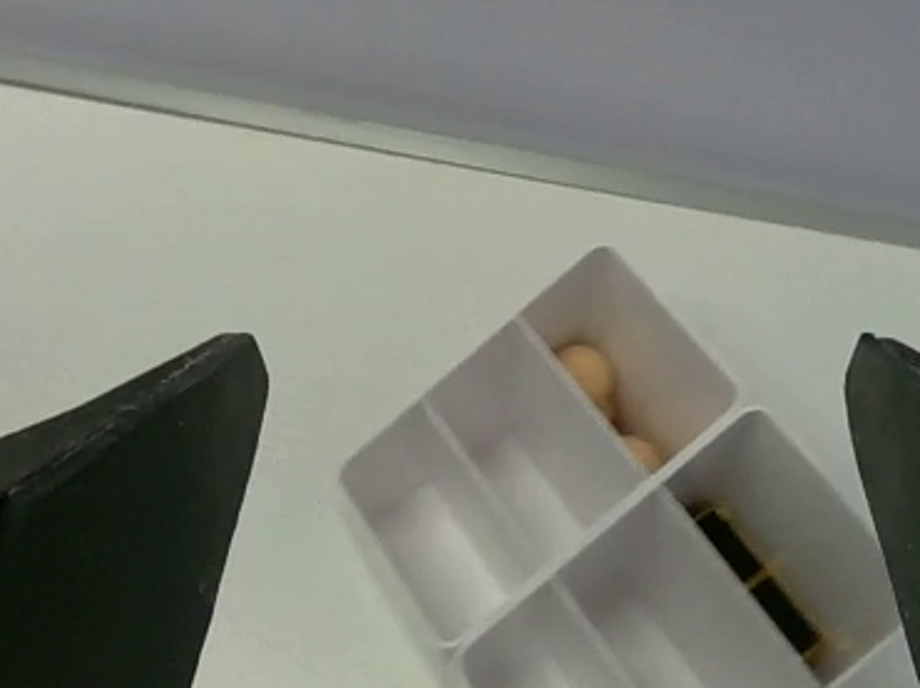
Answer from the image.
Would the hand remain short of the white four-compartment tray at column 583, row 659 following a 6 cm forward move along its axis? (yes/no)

no

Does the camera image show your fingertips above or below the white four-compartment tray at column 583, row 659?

above

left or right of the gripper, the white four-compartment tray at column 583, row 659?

right

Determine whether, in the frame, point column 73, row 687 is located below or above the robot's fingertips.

below

